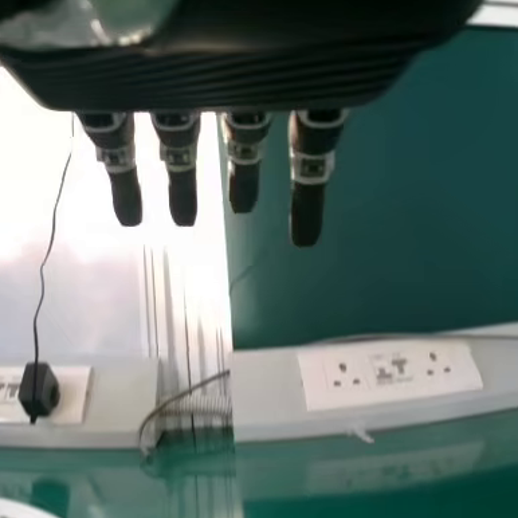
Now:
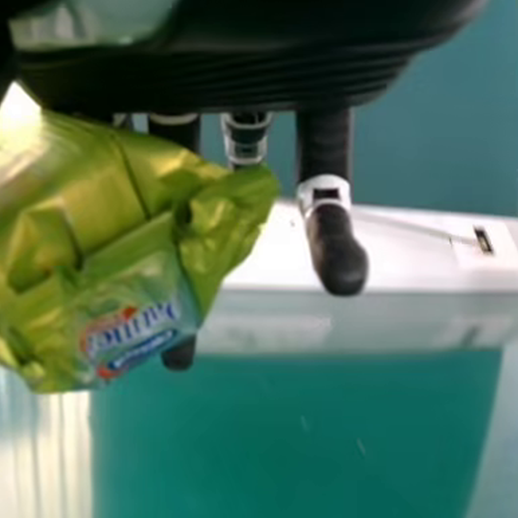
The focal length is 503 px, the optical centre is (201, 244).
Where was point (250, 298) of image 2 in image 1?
[399, 434]
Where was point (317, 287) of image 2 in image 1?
[462, 413]
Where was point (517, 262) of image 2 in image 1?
out of view
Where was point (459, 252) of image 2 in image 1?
out of view
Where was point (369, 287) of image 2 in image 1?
[511, 403]
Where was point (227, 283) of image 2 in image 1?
[376, 423]
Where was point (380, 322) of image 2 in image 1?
out of view
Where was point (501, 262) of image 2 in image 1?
out of view
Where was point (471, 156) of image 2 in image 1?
out of view
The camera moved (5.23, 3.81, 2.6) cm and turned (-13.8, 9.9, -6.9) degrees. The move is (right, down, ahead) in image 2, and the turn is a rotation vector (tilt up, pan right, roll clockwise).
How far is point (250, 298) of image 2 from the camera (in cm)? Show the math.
Same point in image 1: (399, 434)
Lens distortion: too large to triangulate
Depth ≈ 51.9 cm
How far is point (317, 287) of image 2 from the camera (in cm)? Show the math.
Same point in image 1: (462, 413)
Lens distortion: too large to triangulate
Depth ≈ 57.4 cm
